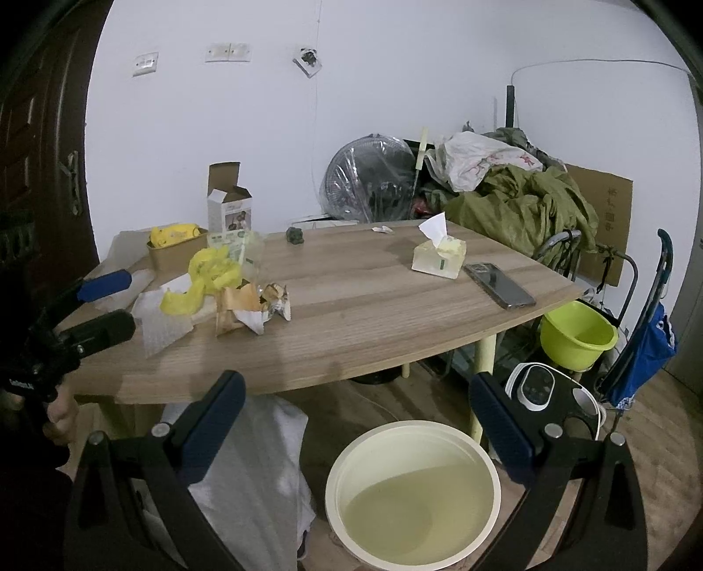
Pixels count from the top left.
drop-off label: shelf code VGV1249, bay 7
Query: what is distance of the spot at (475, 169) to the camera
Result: The spot at (475, 169) lies at roughly 94.2 centimeters from the camera.
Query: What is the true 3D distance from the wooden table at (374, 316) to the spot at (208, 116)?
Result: Measured in 3D, the distance from the wooden table at (374, 316) to the spot at (208, 116) is 86.8 centimeters.
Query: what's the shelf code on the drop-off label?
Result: the shelf code is VGV1249.
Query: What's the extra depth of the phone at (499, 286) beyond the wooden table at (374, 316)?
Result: The phone at (499, 286) is more remote from the camera than the wooden table at (374, 316) by 6.0 centimeters.
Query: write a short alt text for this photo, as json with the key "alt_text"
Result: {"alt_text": "wide-angle view of a cluttered wooden table in a white-walled room, with an open bin below and gripper jaws in the foreground"}
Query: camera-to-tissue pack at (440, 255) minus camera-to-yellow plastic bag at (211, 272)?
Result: Taking the yellow plastic bag at (211, 272) as the reference, the tissue pack at (440, 255) is farther away by 12.4 centimeters.
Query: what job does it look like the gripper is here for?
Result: probably clearing trash off the table
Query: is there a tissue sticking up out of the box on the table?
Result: yes, a white one
